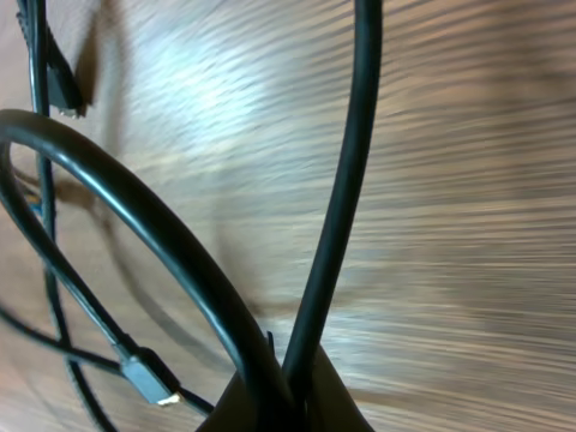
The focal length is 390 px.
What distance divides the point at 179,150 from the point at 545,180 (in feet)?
0.415

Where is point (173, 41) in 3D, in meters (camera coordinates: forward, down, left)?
(0.142, -0.064, 0.042)

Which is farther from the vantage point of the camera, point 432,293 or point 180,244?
point 432,293

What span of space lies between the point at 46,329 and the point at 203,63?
9.29 inches

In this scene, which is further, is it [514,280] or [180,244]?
[514,280]

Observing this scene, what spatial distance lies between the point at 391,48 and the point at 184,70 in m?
0.077

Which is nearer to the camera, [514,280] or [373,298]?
[514,280]

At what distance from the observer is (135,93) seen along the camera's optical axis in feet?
0.526

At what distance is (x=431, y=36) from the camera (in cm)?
10.2

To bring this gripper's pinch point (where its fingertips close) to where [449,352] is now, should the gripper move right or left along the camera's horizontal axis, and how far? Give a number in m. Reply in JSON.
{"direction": "right", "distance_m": 0.054}

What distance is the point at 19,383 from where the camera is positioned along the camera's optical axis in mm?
333

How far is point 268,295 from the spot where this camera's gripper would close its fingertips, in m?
0.065

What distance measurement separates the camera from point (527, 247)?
107 mm

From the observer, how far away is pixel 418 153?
0.372 feet

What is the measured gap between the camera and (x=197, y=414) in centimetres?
21.4

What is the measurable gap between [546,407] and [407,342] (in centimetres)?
4.4

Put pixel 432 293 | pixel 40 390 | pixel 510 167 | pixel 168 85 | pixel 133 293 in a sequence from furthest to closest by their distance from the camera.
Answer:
pixel 40 390 > pixel 133 293 > pixel 168 85 > pixel 432 293 > pixel 510 167

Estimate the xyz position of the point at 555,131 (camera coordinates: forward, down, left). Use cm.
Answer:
(9.6, -2.1, -6.7)

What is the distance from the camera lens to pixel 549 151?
98mm

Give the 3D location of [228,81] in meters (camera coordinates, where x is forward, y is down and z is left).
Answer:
(0.137, -0.048, 0.021)

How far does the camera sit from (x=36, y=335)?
0.927ft

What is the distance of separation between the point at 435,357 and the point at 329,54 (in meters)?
0.105

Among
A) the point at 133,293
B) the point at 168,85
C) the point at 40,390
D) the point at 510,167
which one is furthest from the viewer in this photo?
the point at 40,390

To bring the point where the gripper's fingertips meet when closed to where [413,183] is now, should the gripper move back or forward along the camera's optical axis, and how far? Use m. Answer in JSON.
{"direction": "forward", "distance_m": 0.022}

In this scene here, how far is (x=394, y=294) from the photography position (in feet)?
0.432

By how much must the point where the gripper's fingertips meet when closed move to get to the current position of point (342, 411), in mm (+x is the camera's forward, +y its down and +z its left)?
(-34, -4, -8)
